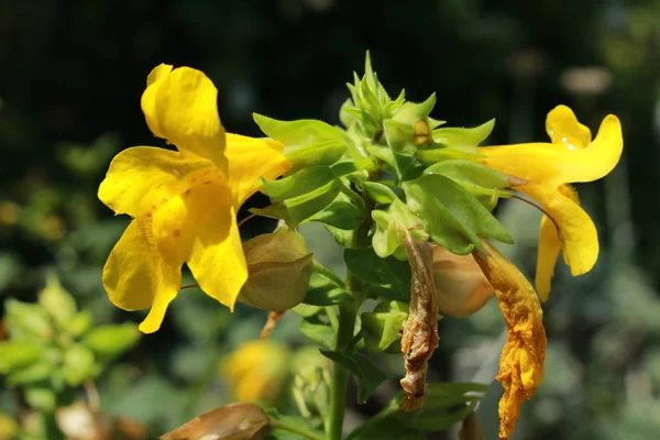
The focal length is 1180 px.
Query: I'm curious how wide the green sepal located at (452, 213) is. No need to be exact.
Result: 8 mm
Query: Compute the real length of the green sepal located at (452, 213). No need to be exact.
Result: 16 mm
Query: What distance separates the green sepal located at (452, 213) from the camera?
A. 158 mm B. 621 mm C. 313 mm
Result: A. 158 mm
